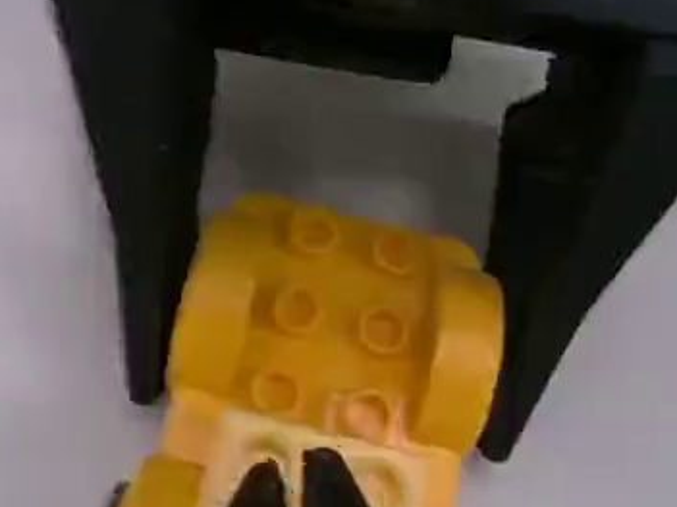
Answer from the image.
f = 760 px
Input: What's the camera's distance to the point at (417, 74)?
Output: 163mm
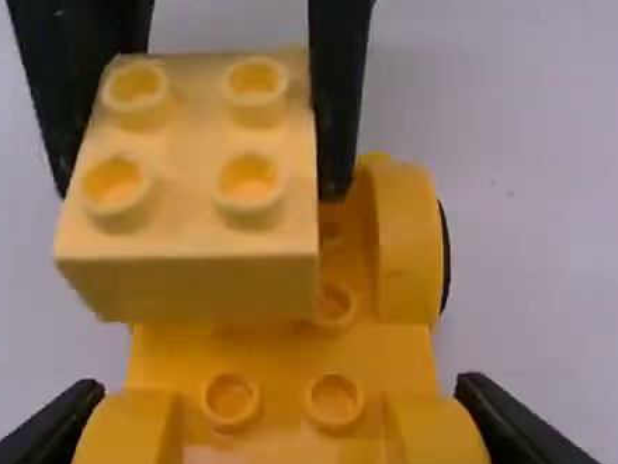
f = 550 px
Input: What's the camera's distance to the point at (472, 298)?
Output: 123mm
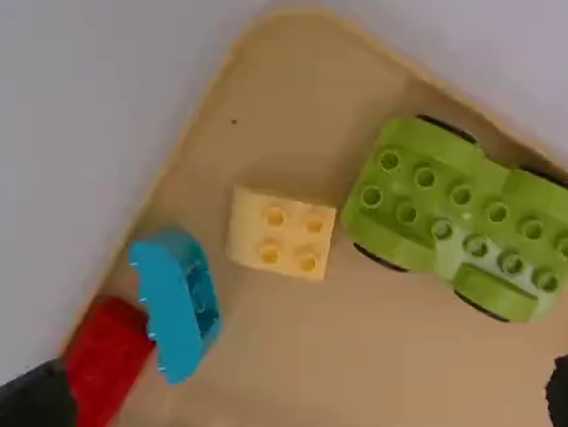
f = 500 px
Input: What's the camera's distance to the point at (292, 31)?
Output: 224mm
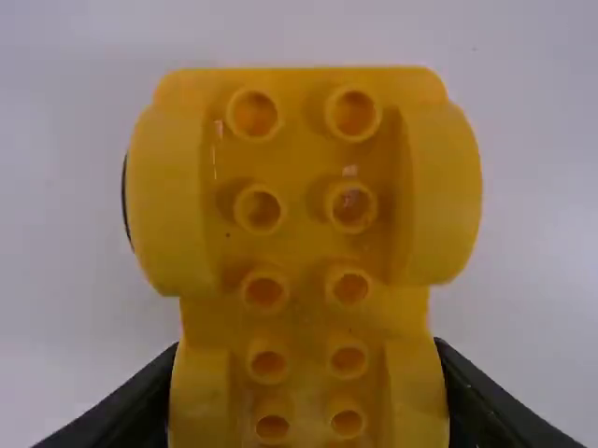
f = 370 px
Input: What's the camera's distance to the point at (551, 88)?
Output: 121mm
